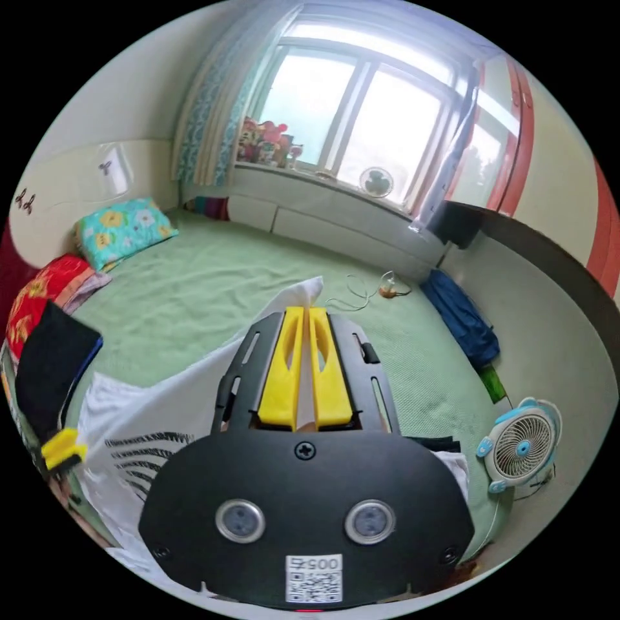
Straight-line distance, the surface at x=422, y=259 to the surface at x=189, y=256: 1.406 m.
The estimated depth of the surface at x=242, y=212 from the camera is 1.026 m.
The surface at x=195, y=293 appears at a camera distance of 0.490 m.
When the surface at x=189, y=256 and the surface at x=287, y=443 are compared by distance to the camera, the closer is the surface at x=287, y=443.
From where the picture was taken, the surface at x=416, y=268 is about 1.159 m away.
Between the surface at x=396, y=382 and the surface at x=242, y=212, the distance is 1.235 m.
The distance from the camera to the surface at x=396, y=382 comes out to 0.460 m.
The distance from the surface at x=416, y=268 to the surface at x=195, y=293 is 1.330 m.
